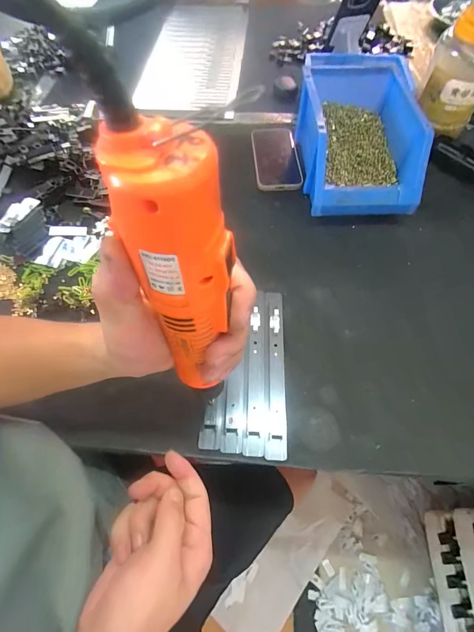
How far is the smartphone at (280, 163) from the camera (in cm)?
56.1
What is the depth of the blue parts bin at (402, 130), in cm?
50.3
